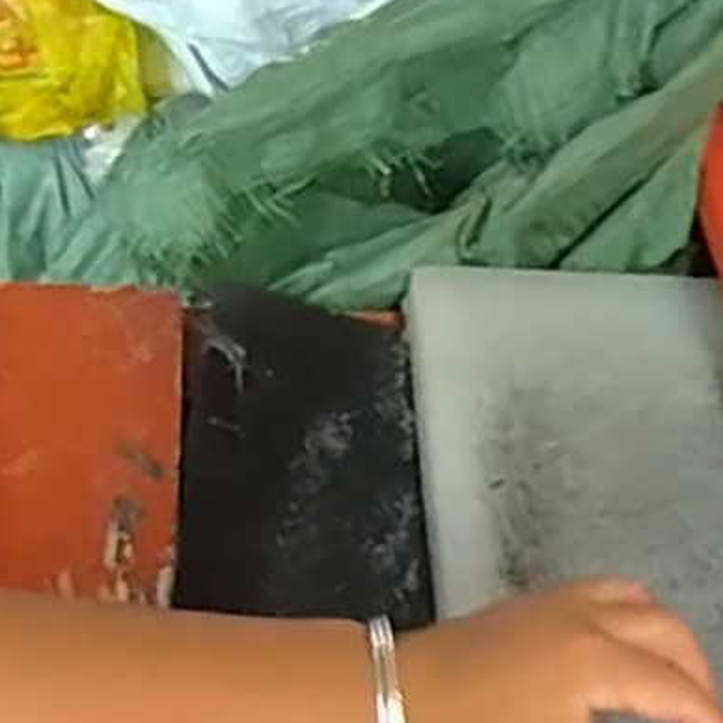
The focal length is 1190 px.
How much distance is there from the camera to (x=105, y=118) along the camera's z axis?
1315 millimetres

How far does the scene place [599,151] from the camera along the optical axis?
2.119 ft

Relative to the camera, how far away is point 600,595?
0.45m

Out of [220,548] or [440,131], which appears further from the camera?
[440,131]

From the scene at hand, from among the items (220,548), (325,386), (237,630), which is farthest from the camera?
(325,386)

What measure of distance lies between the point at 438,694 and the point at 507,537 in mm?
195

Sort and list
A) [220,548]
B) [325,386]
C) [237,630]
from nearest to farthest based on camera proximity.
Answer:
[237,630]
[220,548]
[325,386]

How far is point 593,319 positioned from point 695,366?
6.4 centimetres

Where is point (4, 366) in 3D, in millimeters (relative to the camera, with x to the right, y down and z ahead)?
(-186, 3, 630)

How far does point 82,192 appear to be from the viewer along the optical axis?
131.5 centimetres

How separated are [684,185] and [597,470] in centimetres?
19.1

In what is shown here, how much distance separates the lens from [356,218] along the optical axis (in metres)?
0.79

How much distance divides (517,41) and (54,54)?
79.2 centimetres

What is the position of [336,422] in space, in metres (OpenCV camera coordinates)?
(-0.013, 0.034, 0.662)

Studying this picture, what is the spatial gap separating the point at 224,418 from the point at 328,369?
0.07m

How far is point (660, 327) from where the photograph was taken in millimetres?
683

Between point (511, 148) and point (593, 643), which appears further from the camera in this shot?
point (511, 148)

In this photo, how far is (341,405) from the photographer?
26.26 inches

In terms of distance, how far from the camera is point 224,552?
593mm

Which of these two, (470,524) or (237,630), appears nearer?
(237,630)

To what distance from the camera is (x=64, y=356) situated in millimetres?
639

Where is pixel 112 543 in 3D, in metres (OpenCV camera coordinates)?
(-0.121, 0.090, 0.582)

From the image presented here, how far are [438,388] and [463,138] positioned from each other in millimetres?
186
